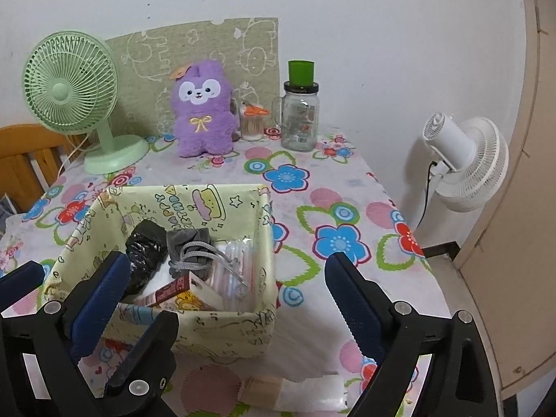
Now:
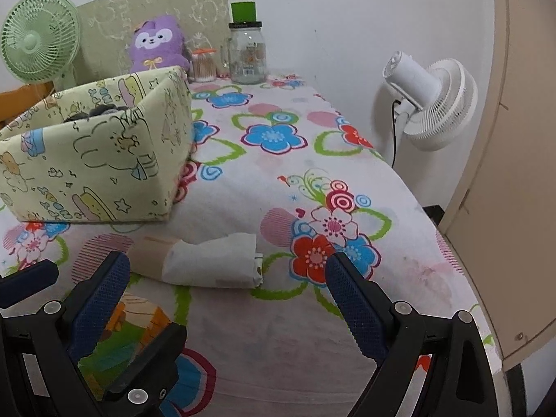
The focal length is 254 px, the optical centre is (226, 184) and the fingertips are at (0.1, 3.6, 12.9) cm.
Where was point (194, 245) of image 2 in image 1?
[296, 384]
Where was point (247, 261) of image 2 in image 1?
[338, 398]
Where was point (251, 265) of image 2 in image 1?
[341, 401]
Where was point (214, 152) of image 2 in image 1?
[291, 267]
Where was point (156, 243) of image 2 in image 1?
[267, 385]
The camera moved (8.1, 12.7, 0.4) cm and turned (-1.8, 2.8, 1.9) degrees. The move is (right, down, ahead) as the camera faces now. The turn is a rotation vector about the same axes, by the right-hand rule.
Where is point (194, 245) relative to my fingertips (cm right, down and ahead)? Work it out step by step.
Match in image 1: (296, 384)
Lens distortion: too large to triangulate
Depth by eye ≈ 16.6 cm
Right of the camera ≈ -2.2 cm
Down from the camera ≈ 4.1 cm
From the fingertips = (right, down, depth) − fingertips = (-2.2, 4.1, 16.6) − (0.1, 3.6, 12.9) = (-2.3, 0.5, 3.7) cm
Is that point where the fingertips would close? no
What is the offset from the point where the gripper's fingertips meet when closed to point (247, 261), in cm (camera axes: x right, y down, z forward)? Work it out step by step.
Match in image 1: (338, 398)
Lens distortion: too large to triangulate
Depth by eye ≈ 14.5 cm
Right of the camera ≈ 1.2 cm
Down from the camera ≈ 4.6 cm
From the fingertips = (right, down, depth) − fingertips = (1.2, 4.6, 14.5) − (0.1, 3.6, 12.9) = (1.1, 1.0, 1.6) cm
Is that point where the fingertips would close? maybe
